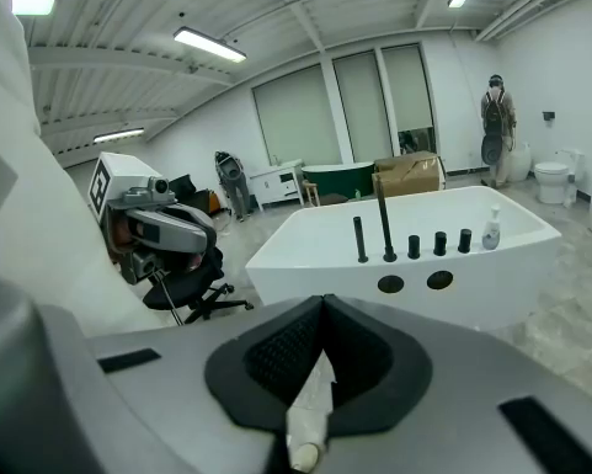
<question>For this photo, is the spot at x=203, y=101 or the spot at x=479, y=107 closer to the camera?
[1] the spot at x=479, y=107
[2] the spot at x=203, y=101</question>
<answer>[1]</answer>
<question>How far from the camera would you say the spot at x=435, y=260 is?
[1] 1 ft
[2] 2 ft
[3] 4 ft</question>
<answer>[2]</answer>
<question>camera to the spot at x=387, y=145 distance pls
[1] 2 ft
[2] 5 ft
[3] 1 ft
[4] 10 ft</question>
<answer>[4]</answer>
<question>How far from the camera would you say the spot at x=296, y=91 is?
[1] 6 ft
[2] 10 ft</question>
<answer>[2]</answer>
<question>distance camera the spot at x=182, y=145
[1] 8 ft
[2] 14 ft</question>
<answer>[2]</answer>
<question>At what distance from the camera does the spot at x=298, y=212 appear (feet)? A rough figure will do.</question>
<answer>5 ft</answer>
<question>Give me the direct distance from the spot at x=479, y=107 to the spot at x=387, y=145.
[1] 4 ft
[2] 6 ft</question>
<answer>[2]</answer>
